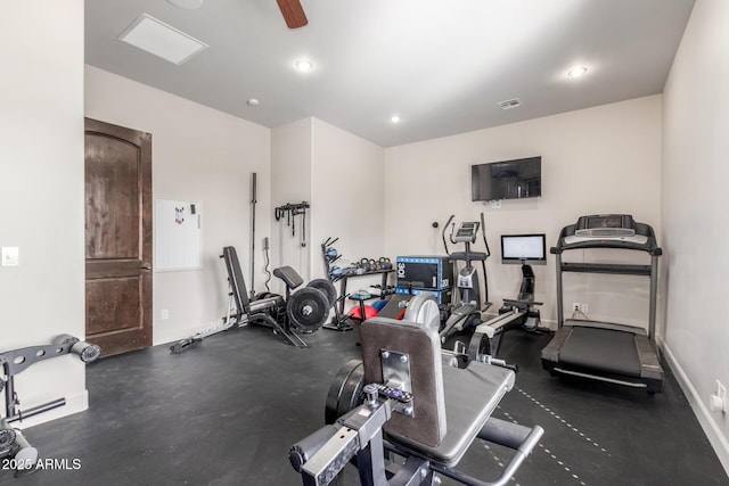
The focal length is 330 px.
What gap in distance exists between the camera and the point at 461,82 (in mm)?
3770

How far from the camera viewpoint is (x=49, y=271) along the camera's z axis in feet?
7.47

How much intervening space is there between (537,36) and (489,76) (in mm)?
733

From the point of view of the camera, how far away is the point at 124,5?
8.46ft

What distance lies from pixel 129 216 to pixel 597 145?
234 inches

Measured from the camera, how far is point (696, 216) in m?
2.52

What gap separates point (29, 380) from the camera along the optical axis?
2.19m

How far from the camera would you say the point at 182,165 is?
4.28 metres

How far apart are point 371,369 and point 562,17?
3.14 metres

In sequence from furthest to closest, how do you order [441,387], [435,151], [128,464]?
[435,151] → [128,464] → [441,387]

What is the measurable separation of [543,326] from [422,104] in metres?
3.53

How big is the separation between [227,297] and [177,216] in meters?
1.30

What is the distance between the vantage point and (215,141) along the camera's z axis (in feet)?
15.2

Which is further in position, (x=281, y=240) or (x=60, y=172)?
(x=281, y=240)

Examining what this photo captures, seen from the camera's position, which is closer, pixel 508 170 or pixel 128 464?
pixel 128 464

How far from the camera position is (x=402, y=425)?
3.99 feet

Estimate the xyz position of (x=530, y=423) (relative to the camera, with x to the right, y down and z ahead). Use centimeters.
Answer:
(114, 125, 228)

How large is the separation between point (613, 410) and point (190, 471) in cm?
288

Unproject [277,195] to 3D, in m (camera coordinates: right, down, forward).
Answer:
(-1.38, -0.76, 5.22)

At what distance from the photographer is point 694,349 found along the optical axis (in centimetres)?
250

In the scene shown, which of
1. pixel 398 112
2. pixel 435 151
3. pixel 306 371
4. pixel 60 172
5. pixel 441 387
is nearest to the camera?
pixel 441 387

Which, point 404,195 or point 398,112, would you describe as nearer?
point 398,112

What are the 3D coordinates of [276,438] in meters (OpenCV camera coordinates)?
(-0.56, 1.25, 2.11)
